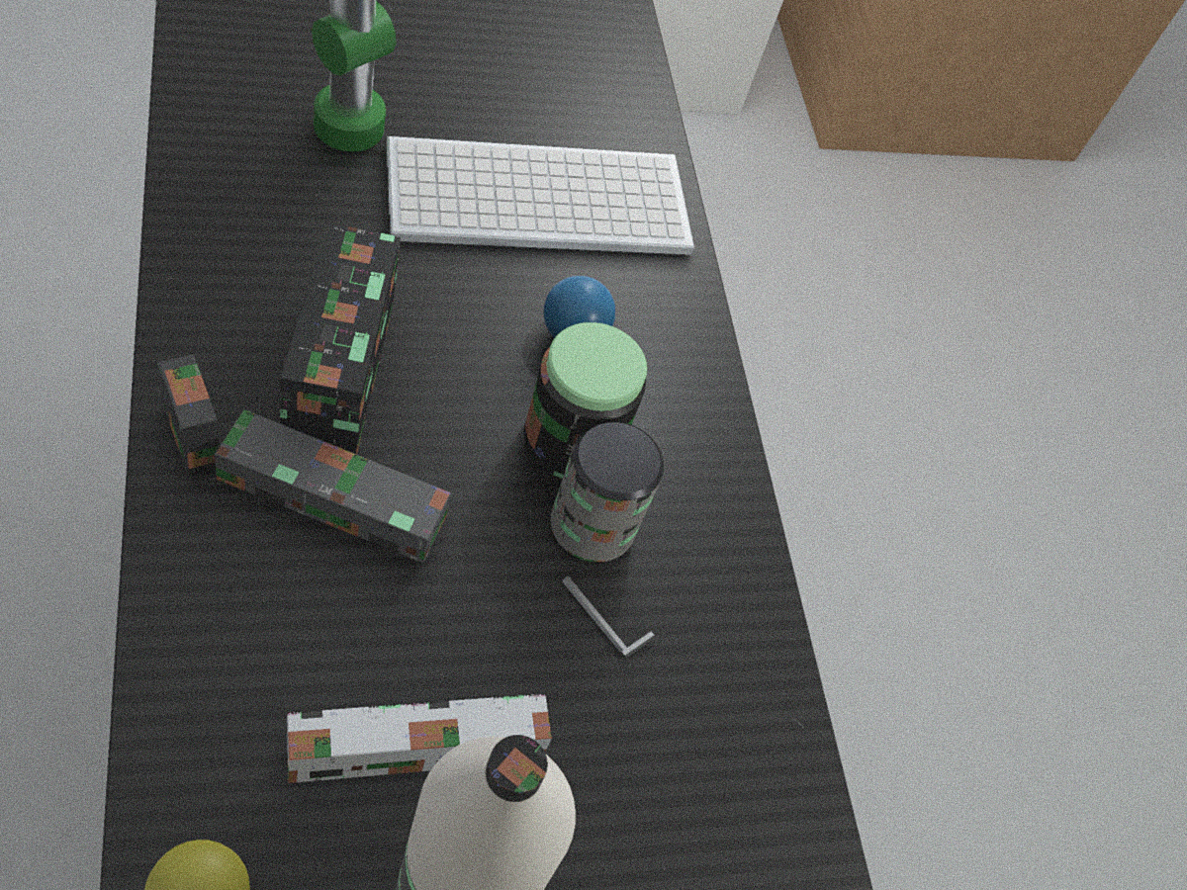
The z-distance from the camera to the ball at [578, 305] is 115.9 centimeters.
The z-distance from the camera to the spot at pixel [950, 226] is 258.6 centimeters.
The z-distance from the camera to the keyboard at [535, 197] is 128.5 centimeters.
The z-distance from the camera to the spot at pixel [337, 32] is 117.8 centimeters.
